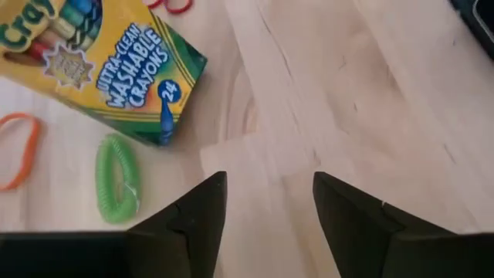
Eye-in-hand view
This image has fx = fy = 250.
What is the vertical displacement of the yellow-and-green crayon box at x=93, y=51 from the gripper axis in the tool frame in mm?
55 mm up
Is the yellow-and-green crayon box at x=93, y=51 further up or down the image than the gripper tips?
Up
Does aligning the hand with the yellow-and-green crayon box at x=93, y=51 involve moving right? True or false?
False
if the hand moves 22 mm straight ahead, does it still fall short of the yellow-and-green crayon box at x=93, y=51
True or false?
True
